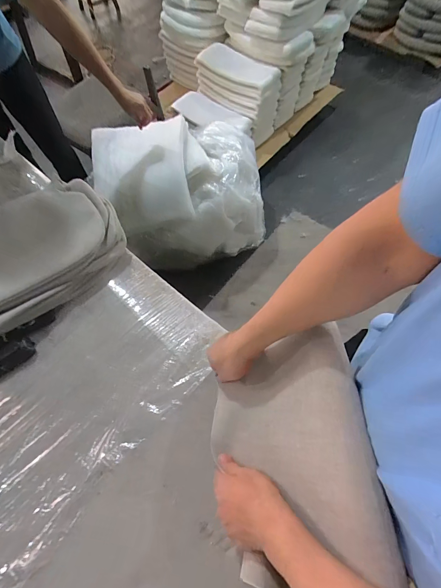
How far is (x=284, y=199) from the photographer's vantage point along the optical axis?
5.643ft

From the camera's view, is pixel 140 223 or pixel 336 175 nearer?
pixel 140 223

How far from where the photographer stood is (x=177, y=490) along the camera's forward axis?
48.1cm

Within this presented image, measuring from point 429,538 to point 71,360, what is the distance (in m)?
0.576

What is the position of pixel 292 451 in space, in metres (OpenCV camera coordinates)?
(0.097, 0.213, 0.397)

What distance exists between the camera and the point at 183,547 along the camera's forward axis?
45.2cm

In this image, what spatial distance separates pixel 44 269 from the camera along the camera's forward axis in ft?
2.071

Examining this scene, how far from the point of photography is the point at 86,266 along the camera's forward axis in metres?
0.639

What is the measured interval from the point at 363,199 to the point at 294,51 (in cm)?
85.6

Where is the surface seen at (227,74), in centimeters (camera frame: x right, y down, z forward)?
(3.4, -117.3, 163.8)

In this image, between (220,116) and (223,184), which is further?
(220,116)

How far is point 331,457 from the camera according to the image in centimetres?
34.5

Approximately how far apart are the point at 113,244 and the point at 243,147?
95.0cm

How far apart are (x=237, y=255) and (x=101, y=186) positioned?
2.386ft

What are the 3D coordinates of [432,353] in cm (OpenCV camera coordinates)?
(15.8, 4.5, 22.4)

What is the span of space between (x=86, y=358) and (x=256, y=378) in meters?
0.337

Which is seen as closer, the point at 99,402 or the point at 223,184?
the point at 99,402

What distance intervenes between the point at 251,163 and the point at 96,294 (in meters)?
1.033

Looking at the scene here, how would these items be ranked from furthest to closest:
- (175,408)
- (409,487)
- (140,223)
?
(140,223), (175,408), (409,487)

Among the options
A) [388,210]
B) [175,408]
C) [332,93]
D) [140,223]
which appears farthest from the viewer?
[332,93]

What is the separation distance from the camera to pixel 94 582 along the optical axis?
0.425 meters

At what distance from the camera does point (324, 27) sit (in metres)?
1.632

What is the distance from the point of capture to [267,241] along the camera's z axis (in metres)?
1.611
